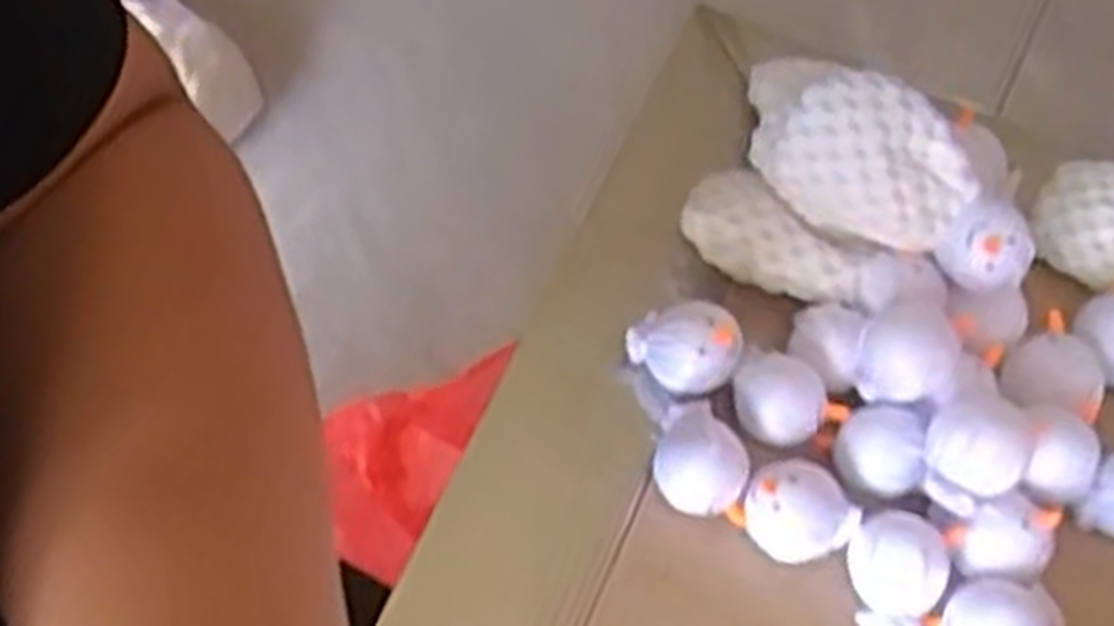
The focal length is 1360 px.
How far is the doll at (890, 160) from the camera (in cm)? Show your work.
Edges: (750, 139), (1034, 246)
Physical size ≈ 8.3 cm
Size in pixels = √((1034 - 750)² + (246 - 139)²) = 303 px
Depth = focal length · physical size / size in pixels = 1360 · 8.3 / 303 = 37.3 cm
